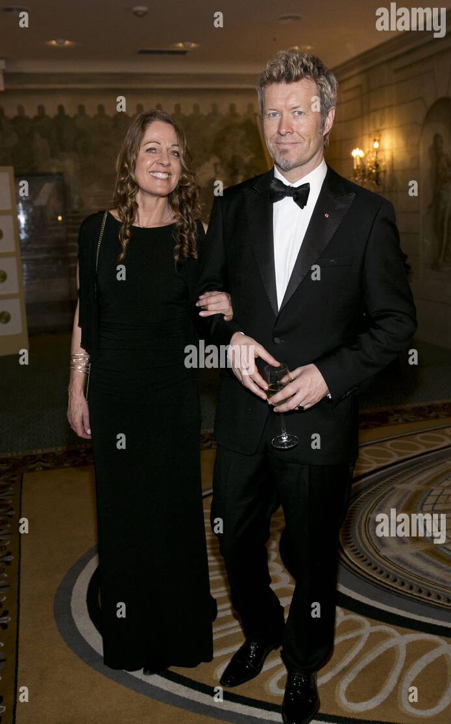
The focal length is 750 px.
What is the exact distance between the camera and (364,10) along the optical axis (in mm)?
8655

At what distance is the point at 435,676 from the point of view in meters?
2.65

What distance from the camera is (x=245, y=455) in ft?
7.54

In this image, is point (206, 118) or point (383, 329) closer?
point (383, 329)

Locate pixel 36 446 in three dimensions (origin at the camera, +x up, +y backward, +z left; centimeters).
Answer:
(-64, -574, 145)

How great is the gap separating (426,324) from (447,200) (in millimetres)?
1585

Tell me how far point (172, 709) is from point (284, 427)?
3.54ft

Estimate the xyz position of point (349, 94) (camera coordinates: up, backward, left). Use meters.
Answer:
(3.91, -11.20, -1.81)

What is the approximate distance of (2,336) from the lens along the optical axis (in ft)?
31.6

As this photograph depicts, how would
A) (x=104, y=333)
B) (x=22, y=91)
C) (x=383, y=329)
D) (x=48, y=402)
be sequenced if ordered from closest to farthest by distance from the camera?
(x=383, y=329), (x=104, y=333), (x=48, y=402), (x=22, y=91)

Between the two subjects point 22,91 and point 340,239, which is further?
point 22,91

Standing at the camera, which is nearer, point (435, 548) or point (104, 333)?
point (104, 333)

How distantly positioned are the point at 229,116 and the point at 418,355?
5.70 metres

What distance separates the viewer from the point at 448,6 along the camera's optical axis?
27.6 feet

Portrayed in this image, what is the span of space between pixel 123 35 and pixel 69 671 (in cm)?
865

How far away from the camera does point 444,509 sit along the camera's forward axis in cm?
416

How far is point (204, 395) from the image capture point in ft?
23.4

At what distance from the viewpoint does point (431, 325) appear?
9.62 m

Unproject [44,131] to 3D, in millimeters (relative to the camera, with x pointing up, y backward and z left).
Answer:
(3481, -11496, 2735)

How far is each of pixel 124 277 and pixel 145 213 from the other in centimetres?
23

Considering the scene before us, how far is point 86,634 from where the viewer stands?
3041mm

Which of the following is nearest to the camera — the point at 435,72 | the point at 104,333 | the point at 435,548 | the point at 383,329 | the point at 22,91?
the point at 383,329

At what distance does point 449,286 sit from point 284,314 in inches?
293
